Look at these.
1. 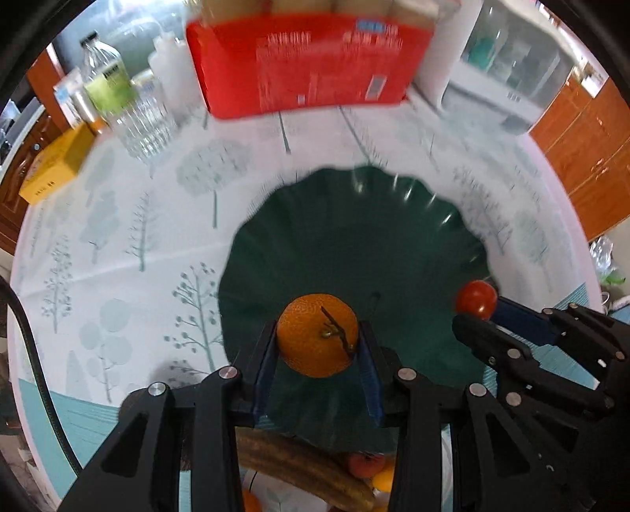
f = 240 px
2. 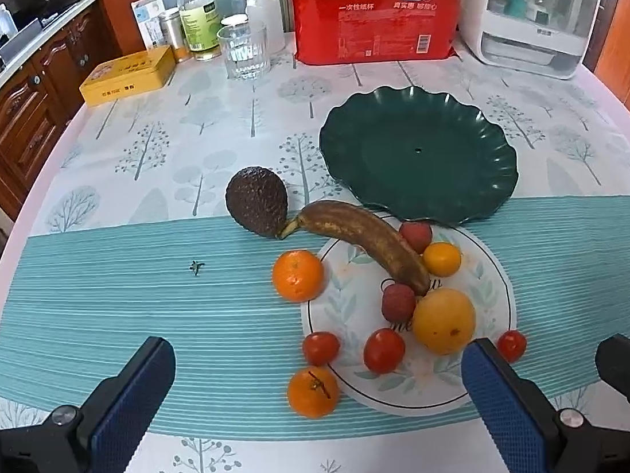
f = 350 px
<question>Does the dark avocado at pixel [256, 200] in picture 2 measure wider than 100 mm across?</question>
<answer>no</answer>
